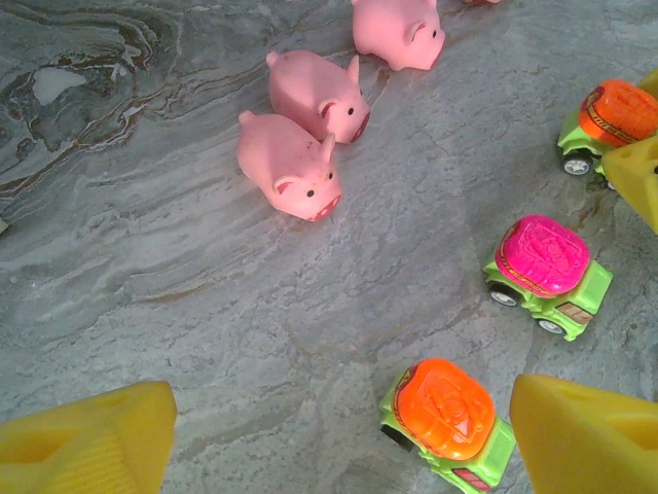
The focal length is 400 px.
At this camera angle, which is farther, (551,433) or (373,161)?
(373,161)

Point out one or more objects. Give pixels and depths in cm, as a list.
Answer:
- magenta-topped truck (545, 273): 14.5 cm
- orange-topped truck (449, 422): 12.2 cm

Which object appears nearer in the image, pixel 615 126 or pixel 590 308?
pixel 590 308

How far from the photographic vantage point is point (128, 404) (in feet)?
0.25

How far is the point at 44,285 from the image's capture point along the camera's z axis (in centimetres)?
15.4

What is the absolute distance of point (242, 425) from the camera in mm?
148

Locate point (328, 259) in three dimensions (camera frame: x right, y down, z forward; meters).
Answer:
(-0.002, 0.005, 0.170)

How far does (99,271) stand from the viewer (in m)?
0.16

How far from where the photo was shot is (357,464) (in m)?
0.15

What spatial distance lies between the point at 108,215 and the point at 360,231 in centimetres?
10.5

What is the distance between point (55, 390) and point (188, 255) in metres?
0.07

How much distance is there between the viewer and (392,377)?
0.16 meters

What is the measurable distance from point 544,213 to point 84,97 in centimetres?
21.8

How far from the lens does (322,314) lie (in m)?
0.16

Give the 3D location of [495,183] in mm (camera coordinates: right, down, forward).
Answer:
(77, -30, 191)

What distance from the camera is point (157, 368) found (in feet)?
0.49

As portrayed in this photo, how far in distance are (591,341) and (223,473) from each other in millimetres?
160

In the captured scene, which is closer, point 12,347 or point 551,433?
point 551,433
